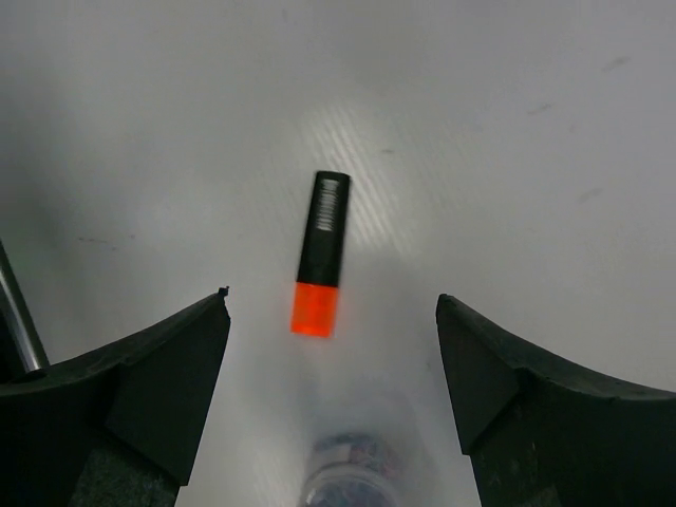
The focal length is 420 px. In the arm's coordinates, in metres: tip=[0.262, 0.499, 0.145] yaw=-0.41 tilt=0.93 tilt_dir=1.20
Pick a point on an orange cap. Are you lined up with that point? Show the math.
Orange cap: at (315, 301)
Going straight down, the gripper lands at: (349, 291)
Offset right in the picture ≈ -0.021 m
Offset up in the picture ≈ -0.006 m
Picture right, in the arm's axes = (cos(yaw), sin(yaw)) = (cos(-0.41), sin(-0.41)) = (0.917, -0.399)
Picture up, in the arm's axes = (-sin(yaw), cos(yaw)) = (0.399, 0.917)
Move = offset right × picture right + offset up × picture up = -0.021 × (0.917, -0.399) + (-0.006) × (0.399, 0.917) = (-0.022, 0.003) m
Goal = tip + move = (0.262, 0.499) + (-0.022, 0.003) = (0.240, 0.502) m
Length of the move = √((-0.022)² + 0.003²) = 0.022 m
Lined up (within 0.02 m)? 0.022 ≥ 0.02, so no
